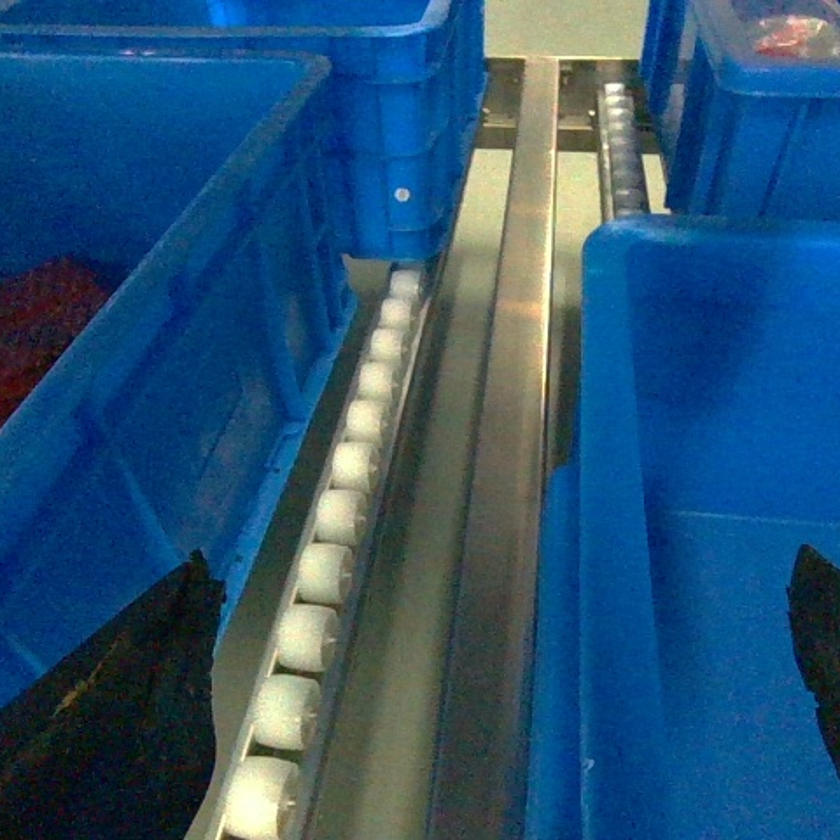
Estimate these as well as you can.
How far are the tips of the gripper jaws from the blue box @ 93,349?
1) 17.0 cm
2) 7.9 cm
1)
